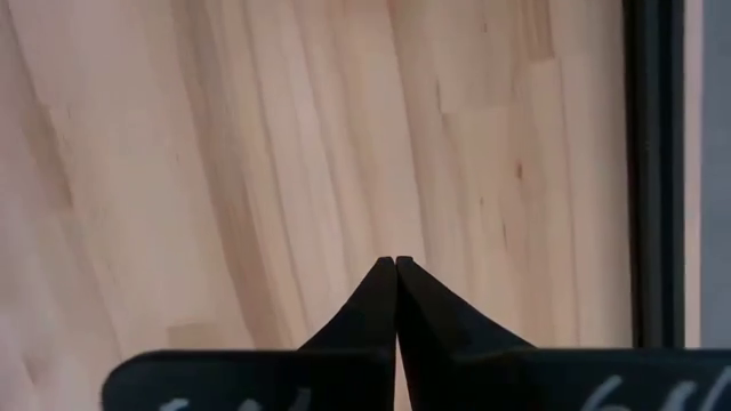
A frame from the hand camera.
The spot at 239,387 sits 3.6 cm from the camera.
The camera sees the spot at 533,30 at a depth of 21.9 cm.
Between the spot at 239,387 and the spot at 292,288, the distance is 24.2 cm.
